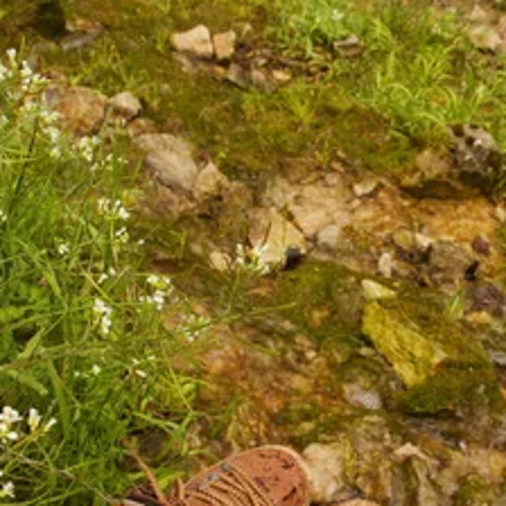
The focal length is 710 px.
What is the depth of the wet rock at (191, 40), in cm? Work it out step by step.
Opposite edges: (170, 42), (213, 42)
Physical size ≈ 22.2 cm
Size in the image = 213 - 170 = 43 px
Depth = focal length · physical size / size in the image = 710 · 22.2 / 43 = 366.6 cm
